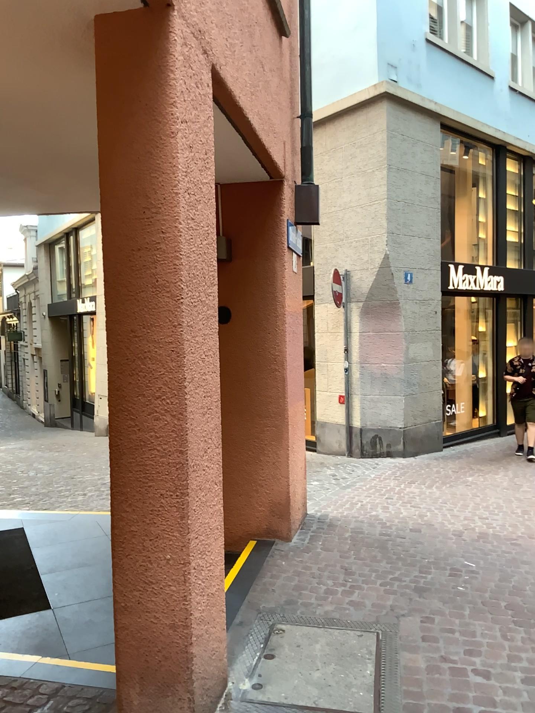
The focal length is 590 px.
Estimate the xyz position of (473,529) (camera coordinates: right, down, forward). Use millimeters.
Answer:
(1672, 1456, 4785)

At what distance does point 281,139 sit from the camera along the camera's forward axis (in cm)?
437

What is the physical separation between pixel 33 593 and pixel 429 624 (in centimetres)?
246

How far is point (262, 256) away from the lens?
4.44 metres

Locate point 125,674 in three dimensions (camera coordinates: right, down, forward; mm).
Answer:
(-512, 1182, 2154)

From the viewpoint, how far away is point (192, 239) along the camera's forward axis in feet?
7.30

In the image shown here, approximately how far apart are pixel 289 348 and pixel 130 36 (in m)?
2.74

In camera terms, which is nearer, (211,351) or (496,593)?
(211,351)

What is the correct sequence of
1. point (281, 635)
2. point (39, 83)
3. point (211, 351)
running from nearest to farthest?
point (211, 351) → point (39, 83) → point (281, 635)

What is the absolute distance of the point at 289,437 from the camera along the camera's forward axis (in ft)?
14.9

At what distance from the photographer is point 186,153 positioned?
7.23 ft

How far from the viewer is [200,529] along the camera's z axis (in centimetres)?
216

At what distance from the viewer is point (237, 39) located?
3041 millimetres

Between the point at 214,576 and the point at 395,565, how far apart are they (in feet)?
6.98

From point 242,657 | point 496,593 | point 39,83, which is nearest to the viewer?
point 39,83

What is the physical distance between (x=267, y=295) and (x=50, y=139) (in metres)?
1.82

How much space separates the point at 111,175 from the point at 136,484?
1090 mm

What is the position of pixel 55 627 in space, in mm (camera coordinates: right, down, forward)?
(-1213, 1602, 3418)

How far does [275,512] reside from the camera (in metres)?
4.53

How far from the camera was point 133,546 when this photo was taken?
6.91 feet

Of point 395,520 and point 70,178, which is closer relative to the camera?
point 70,178

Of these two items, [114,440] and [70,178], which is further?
[70,178]

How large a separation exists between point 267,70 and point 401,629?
3.50m
